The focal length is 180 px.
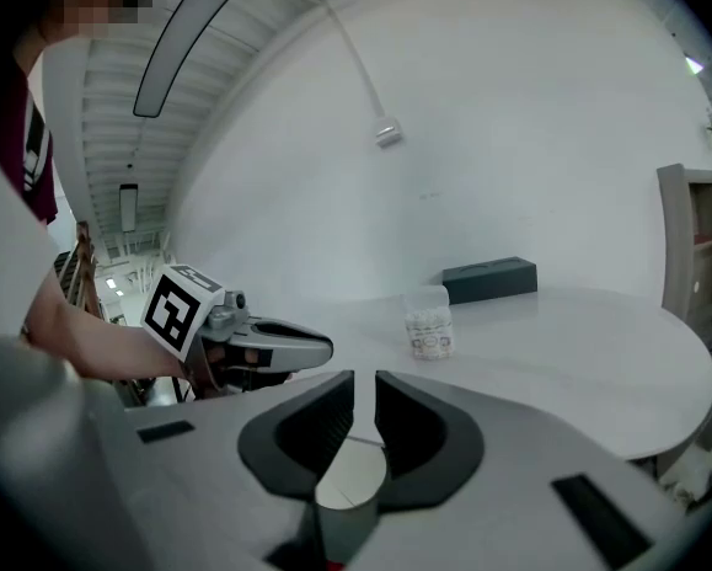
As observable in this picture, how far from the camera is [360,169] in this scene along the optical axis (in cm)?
59.5

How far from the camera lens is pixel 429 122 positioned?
0.445 m

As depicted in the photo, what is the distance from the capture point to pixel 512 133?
13.50 inches

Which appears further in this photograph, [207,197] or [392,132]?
[207,197]

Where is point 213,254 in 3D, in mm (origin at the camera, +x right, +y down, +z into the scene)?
(-1144, -239, 1269)

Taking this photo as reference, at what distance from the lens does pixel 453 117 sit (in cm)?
40.8

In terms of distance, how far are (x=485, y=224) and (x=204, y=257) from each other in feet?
6.451

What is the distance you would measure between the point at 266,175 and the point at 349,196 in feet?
1.721

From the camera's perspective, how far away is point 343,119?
0.565 metres

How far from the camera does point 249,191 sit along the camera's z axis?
89.8 cm

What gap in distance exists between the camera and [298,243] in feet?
2.670

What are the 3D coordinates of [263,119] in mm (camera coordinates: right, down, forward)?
(-513, -894, 738)

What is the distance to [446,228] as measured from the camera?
1.733 ft

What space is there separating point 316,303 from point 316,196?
0.476 m

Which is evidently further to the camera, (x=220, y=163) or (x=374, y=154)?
(x=220, y=163)

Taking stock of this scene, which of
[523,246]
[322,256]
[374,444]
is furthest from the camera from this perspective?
[322,256]

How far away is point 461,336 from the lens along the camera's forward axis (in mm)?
310

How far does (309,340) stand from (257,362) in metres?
0.051

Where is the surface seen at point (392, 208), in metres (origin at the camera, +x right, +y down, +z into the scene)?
(0.124, -0.259, 0.587)

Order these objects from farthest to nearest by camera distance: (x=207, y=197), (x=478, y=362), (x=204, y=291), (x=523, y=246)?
(x=207, y=197) → (x=523, y=246) → (x=478, y=362) → (x=204, y=291)

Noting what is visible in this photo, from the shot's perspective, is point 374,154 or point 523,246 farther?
point 374,154

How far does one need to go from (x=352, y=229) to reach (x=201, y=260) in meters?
1.638

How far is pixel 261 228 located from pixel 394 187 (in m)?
0.728
